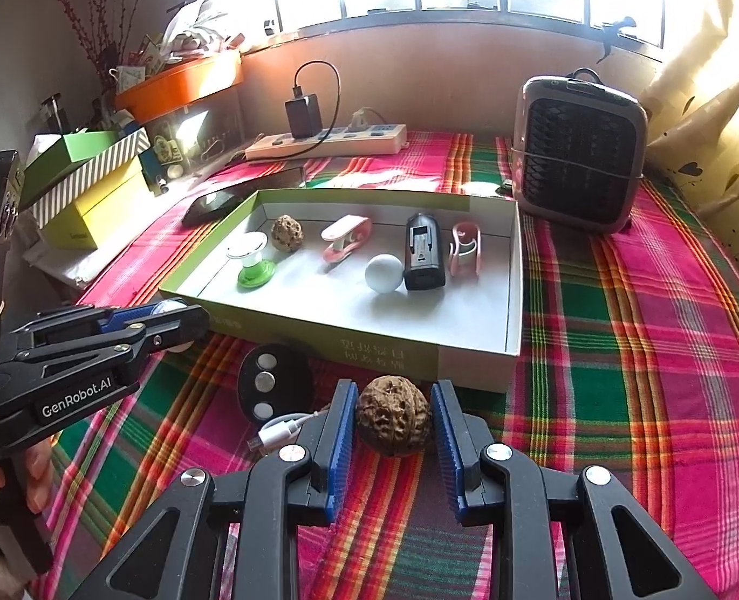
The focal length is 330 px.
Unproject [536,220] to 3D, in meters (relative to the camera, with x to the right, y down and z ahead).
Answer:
(0.151, -0.074, 0.270)

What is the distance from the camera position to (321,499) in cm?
6.6

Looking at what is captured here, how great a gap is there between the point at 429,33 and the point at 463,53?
0.06m

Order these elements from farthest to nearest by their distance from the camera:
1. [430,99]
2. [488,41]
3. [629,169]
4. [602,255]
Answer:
1. [430,99]
2. [488,41]
3. [602,255]
4. [629,169]

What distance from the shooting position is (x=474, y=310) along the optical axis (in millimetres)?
203

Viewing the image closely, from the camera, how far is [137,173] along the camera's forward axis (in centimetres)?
43.3

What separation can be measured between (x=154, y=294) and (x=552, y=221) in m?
0.38

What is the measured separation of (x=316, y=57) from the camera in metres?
0.49

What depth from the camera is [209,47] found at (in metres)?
0.41

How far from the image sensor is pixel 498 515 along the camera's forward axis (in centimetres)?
6.1

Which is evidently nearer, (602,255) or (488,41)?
(602,255)

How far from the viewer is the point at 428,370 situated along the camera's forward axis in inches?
6.40

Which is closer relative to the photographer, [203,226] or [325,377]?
[325,377]

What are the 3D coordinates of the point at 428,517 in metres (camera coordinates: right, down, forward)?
(0.025, 0.096, 0.123)

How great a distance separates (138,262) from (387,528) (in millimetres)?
376

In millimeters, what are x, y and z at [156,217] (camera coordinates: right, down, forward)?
(-321, -124, 414)

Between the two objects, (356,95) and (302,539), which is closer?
(302,539)

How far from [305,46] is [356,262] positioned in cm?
51.6

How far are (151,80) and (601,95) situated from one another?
646mm

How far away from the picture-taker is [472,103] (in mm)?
462

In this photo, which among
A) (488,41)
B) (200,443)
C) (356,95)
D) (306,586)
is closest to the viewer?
(306,586)

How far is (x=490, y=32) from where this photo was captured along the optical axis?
0.37 metres
